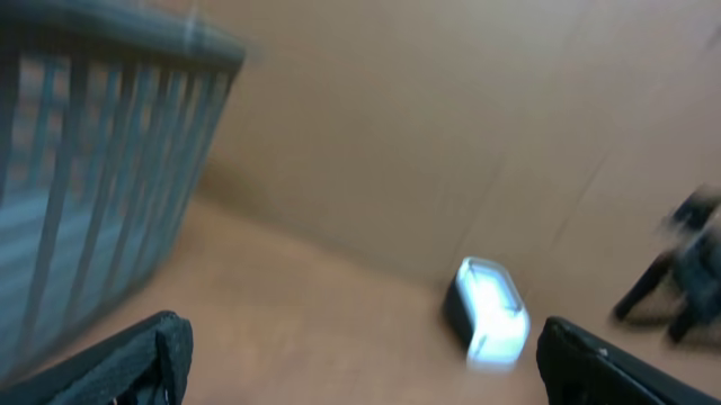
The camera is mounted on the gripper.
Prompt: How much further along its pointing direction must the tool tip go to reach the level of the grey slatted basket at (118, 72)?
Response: 14cm or so.

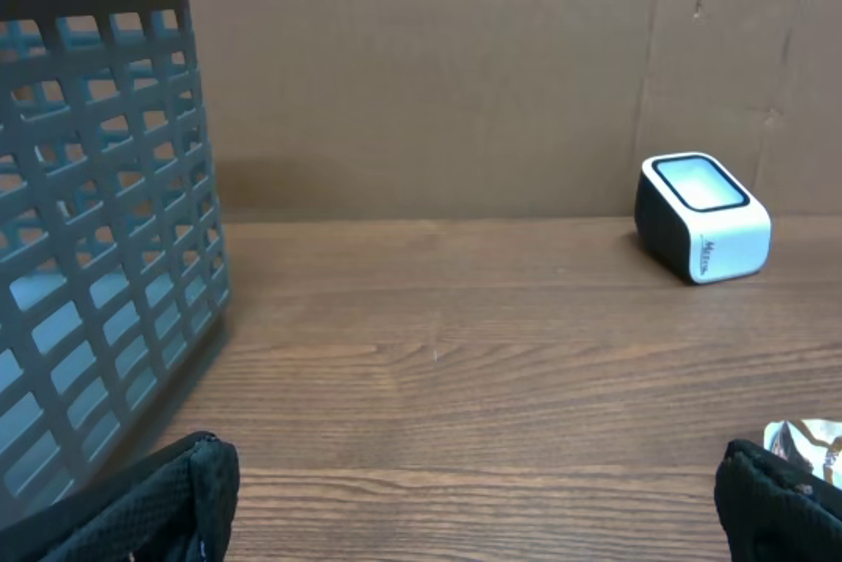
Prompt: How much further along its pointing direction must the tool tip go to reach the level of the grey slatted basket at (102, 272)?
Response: 16cm or so.

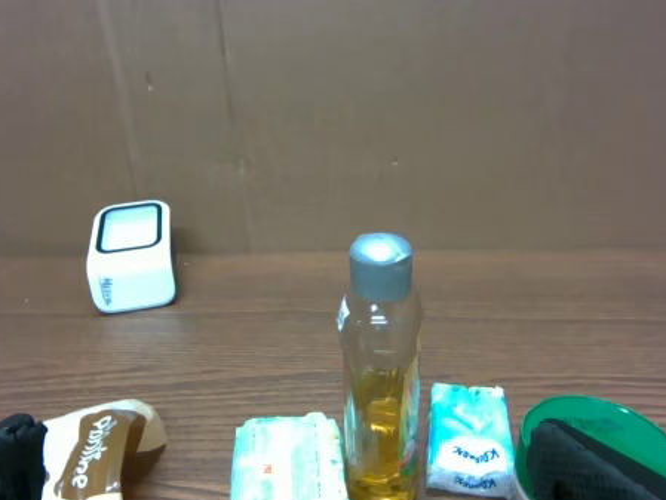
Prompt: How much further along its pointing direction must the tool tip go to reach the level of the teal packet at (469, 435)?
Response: 16cm or so.

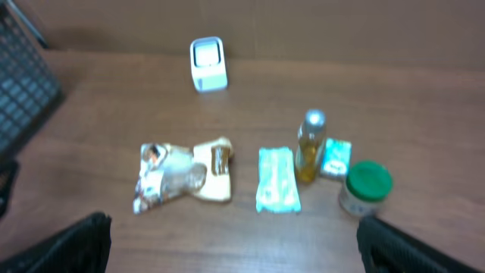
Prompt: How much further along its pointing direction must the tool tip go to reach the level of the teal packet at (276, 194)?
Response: 30cm or so.

